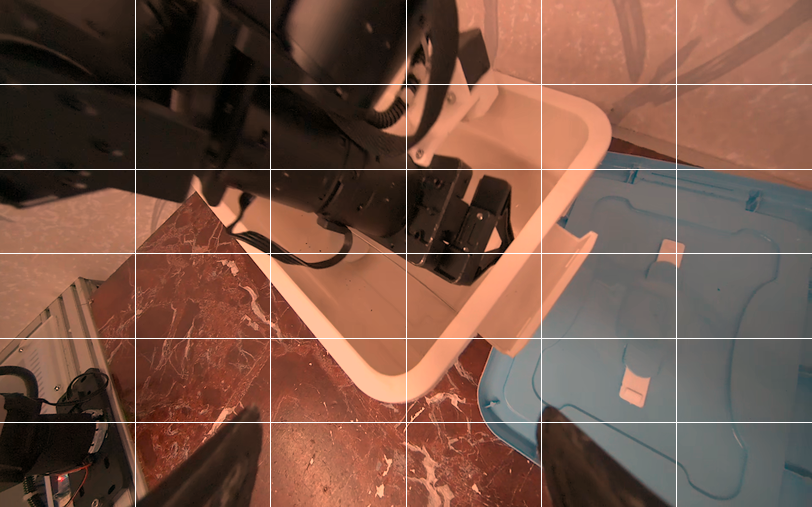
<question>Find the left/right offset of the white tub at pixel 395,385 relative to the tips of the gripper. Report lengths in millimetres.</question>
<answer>Something like 2 mm right.</answer>
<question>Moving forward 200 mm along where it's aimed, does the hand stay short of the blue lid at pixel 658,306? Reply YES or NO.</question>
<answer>NO</answer>
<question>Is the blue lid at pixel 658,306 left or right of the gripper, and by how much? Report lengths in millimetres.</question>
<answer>From here, 265 mm right.</answer>
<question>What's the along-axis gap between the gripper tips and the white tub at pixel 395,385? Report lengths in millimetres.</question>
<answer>About 50 mm.</answer>
